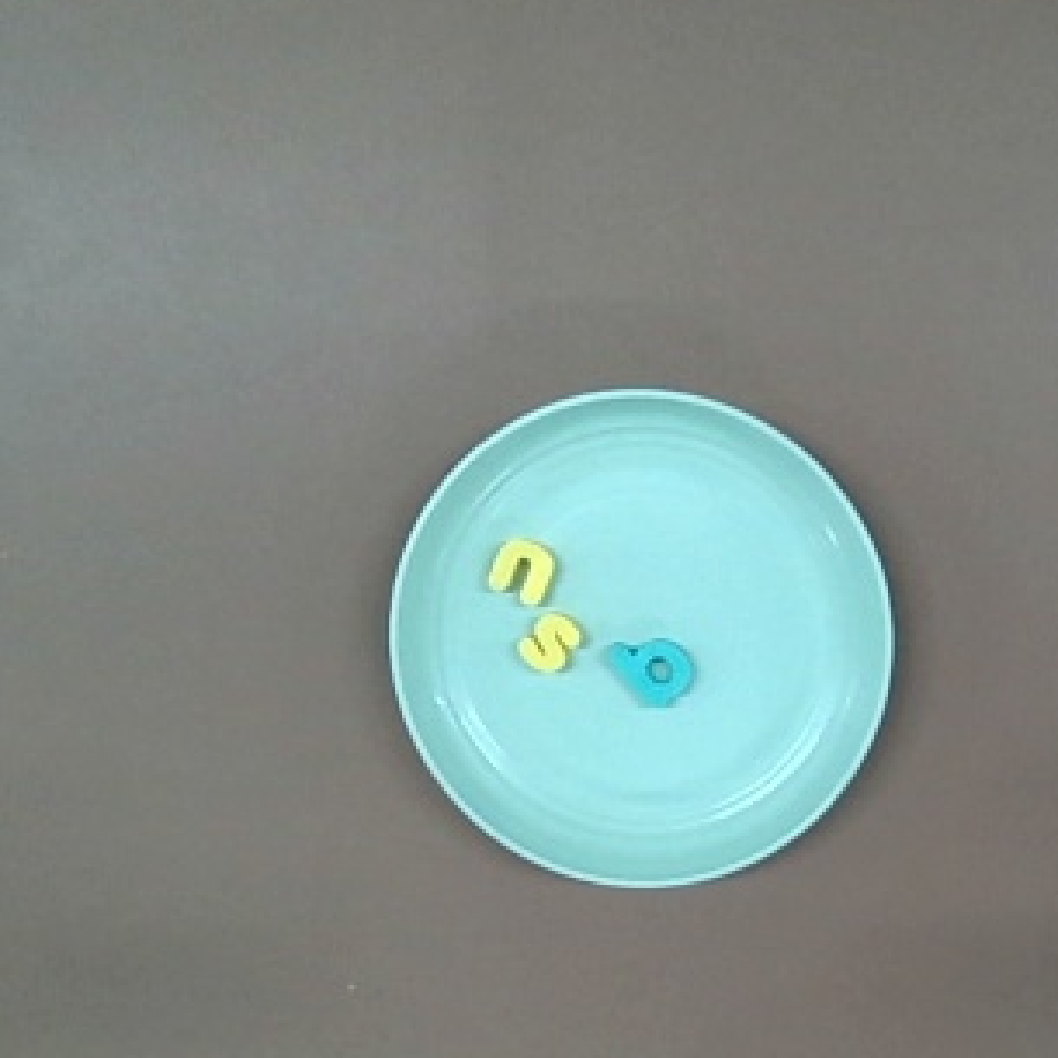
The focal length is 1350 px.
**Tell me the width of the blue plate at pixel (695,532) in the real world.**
roughly 19.8 centimeters

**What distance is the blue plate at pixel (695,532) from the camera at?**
roughly 53.7 centimeters

